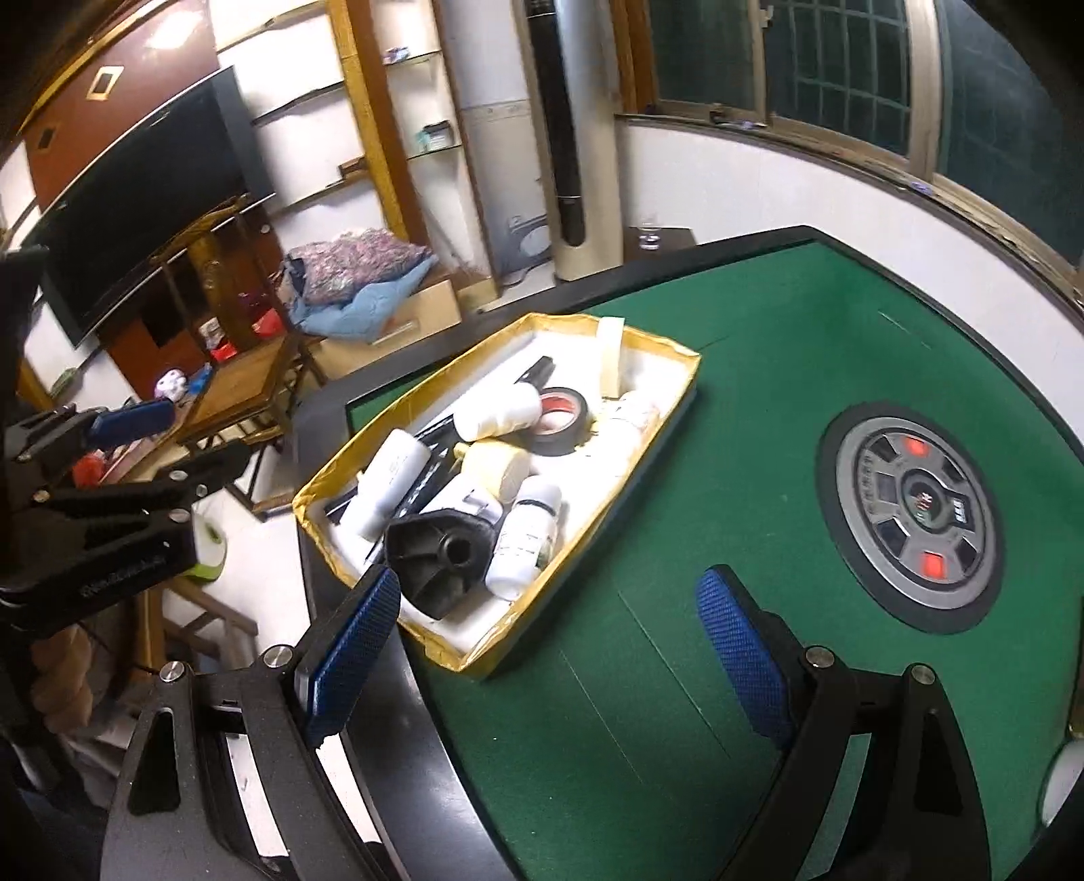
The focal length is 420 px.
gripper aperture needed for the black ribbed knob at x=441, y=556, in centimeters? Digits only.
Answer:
5.1
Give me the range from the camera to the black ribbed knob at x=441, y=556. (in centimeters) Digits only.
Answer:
19.3
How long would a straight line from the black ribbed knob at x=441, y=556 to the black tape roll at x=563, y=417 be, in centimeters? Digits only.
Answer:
12.2
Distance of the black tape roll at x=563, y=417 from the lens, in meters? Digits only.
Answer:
0.268
